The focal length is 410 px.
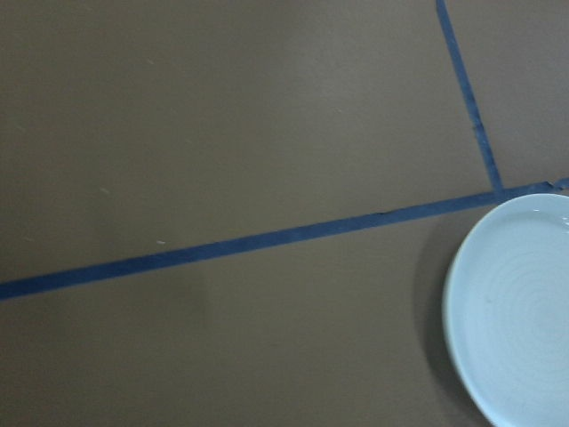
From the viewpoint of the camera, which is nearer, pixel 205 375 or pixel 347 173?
pixel 205 375

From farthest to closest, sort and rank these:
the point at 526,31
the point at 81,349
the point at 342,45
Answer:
1. the point at 526,31
2. the point at 342,45
3. the point at 81,349

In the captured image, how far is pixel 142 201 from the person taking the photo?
0.924 ft

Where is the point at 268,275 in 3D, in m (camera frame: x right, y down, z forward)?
(-0.012, 0.041, 0.286)

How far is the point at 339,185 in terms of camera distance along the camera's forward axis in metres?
0.309

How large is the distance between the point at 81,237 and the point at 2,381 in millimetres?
98

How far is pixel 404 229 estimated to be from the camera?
1.032 ft

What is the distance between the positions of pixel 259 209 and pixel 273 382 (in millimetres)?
117

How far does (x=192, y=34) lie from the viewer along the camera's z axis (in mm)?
310

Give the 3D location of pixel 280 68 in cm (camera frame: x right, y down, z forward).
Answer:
(-0.3, -11.3, 31.7)

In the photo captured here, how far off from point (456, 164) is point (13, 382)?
1.130 ft

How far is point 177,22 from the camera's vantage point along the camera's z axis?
309mm

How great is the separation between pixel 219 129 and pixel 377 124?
0.403 ft

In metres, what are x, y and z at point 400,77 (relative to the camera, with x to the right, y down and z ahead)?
(0.093, -0.111, 0.333)

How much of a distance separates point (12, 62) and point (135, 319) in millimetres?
198

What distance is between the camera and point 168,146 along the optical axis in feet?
0.956

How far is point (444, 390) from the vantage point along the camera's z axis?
29.4cm

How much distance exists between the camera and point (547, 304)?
1.036ft

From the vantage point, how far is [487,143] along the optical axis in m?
0.337

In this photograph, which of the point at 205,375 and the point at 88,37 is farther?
the point at 88,37

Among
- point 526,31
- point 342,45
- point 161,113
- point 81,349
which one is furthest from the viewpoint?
point 526,31

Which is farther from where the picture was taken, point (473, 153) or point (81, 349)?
point (473, 153)

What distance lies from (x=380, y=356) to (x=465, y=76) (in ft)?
0.780
